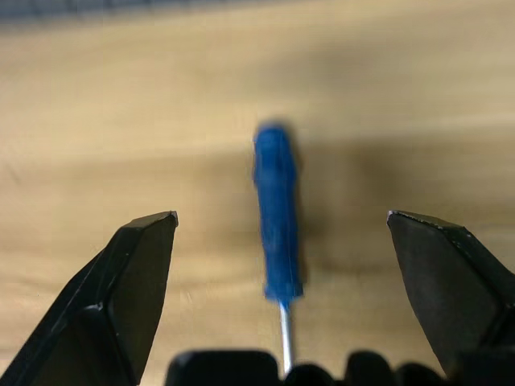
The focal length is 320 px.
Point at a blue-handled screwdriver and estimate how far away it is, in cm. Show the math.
Pixel: (274, 164)
Opposite edges: (264, 248), (298, 247)
Span in pixels = √((298 - 264)² + (248 - 247)²) = 34 px
Real span ≈ 1.6 cm
Distance = focal length × real span / span in pixels = 320 × 1.6 / 34 = 15.1 cm
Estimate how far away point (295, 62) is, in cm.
19.2
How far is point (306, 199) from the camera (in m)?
0.166
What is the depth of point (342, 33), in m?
0.193
